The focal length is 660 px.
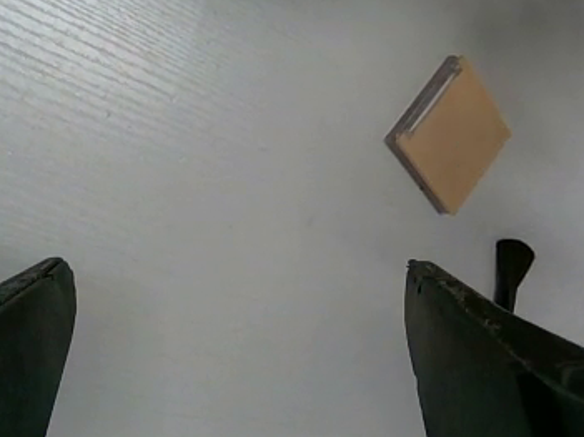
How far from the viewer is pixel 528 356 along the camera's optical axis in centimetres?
9.1

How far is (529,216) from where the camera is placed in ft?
1.49

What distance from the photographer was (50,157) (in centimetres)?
26.9

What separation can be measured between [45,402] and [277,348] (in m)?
0.23

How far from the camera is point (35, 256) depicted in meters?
0.27

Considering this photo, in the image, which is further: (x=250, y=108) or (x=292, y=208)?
(x=292, y=208)

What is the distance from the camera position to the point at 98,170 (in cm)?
28.2

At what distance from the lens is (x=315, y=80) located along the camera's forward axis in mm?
336

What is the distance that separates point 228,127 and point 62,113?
3.14 inches

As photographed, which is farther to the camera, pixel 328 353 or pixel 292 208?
pixel 328 353

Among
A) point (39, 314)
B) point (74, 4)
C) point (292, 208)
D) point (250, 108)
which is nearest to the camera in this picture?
point (39, 314)

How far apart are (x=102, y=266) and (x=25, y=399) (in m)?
0.17

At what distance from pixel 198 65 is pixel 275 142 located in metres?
0.06

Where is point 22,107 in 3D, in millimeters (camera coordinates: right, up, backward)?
(-110, 45, -259)

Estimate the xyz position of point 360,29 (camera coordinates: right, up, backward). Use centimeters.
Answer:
(3.6, 10.1, -34.6)

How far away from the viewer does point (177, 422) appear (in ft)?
1.08

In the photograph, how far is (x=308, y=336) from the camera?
0.36 meters

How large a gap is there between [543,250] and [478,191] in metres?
0.09

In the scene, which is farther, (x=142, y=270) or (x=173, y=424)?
(x=173, y=424)

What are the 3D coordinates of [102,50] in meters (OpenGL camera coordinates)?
(-0.081, 0.072, -0.272)

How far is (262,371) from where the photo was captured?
1.153 feet

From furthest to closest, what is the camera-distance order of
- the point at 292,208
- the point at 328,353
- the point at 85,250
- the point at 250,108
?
1. the point at 328,353
2. the point at 292,208
3. the point at 250,108
4. the point at 85,250

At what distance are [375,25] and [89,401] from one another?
0.786 feet
